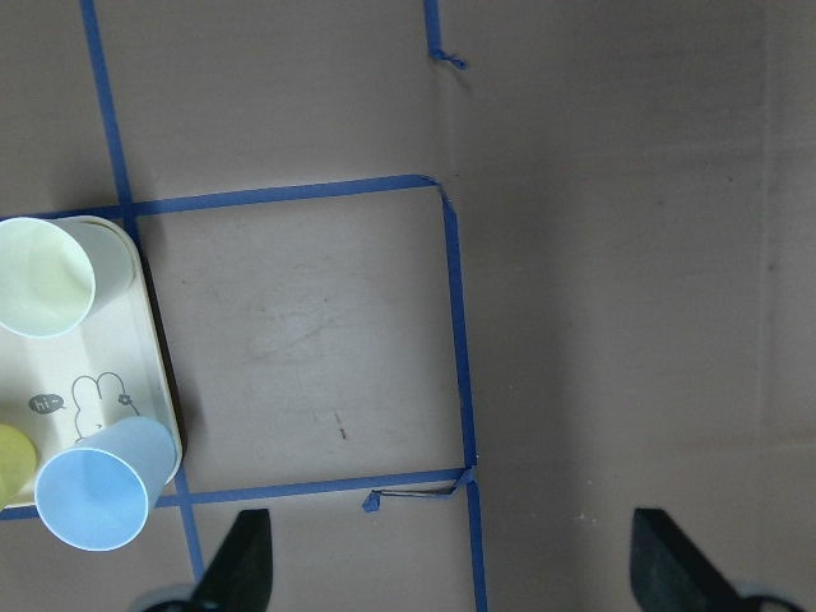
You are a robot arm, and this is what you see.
Horizontally speaking, is the cup located at [97, 490] right of the tool tip? Reply YES or NO.

NO

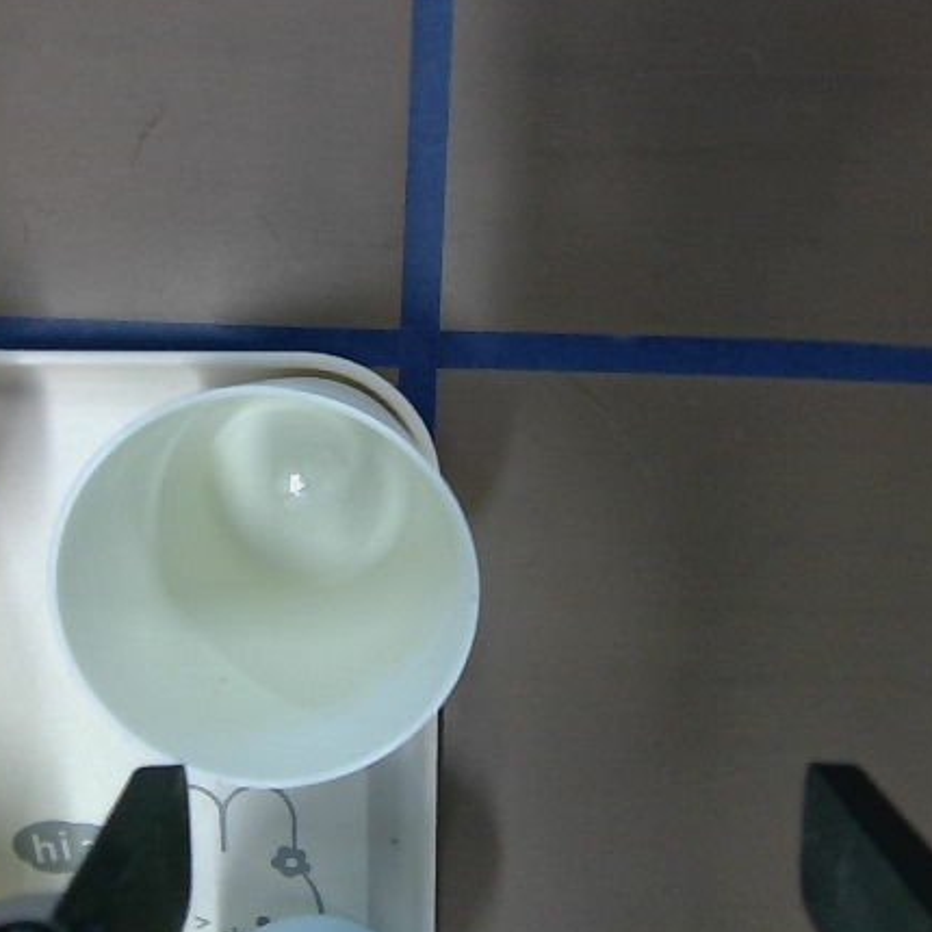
Horizontally speaking, is the cup located at [265, 581] right of the tool tip? Reply YES or NO.

NO

